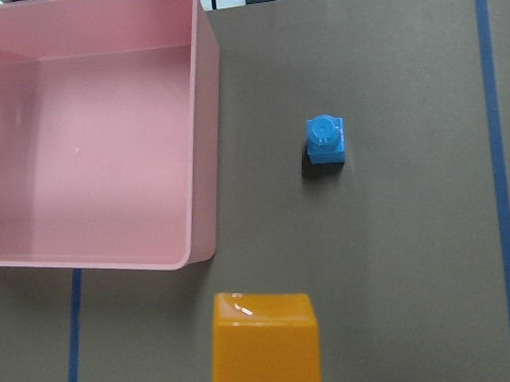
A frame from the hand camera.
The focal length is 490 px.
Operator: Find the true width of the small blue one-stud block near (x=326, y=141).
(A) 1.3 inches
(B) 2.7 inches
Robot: (A) 1.3 inches
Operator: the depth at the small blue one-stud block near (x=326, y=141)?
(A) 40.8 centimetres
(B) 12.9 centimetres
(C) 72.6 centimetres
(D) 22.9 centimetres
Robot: (A) 40.8 centimetres
